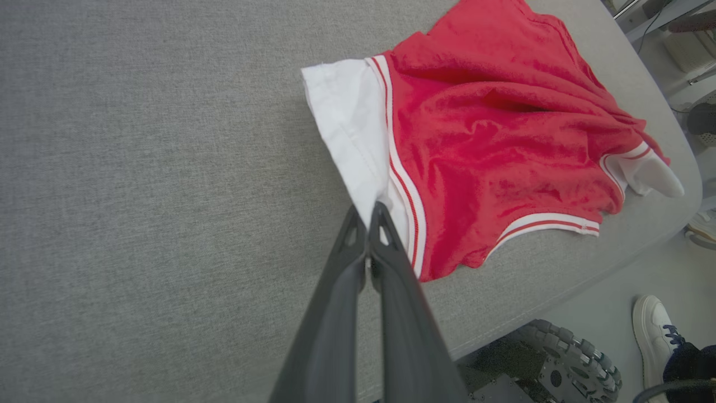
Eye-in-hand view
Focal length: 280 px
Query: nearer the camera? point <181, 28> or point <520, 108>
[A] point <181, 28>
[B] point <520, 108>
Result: [A] point <181, 28>
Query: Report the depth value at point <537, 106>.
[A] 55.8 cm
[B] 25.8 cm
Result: [B] 25.8 cm
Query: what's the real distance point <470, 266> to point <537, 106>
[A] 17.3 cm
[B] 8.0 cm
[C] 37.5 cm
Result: [A] 17.3 cm
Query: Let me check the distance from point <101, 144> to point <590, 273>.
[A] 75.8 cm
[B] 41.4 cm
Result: [B] 41.4 cm
